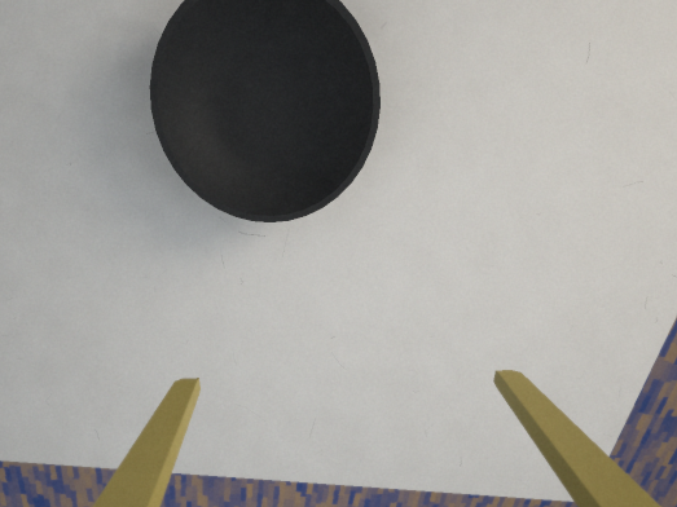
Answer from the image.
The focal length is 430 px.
Operator: How much space is there between your fingertips and the bowl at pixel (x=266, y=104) in centimetres? Answer in JSON.
Robot: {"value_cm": 14.1}
Operator: Would the hand remain short of the spot at pixel (x=478, y=239) following a 20 cm forward move along its axis? Answer in JSON.
Robot: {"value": false}
Operator: What lateral correction lines the TCP up with the spot at pixel (x=478, y=239) in centimetres? Answer in JSON. Use signs: + is left.
Robot: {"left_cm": -8.0}
Operator: Side offset from my fingertips to the spot at pixel (x=370, y=128) in centimetres? Answer in JSON. Positive means left.
Robot: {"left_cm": -1.7}
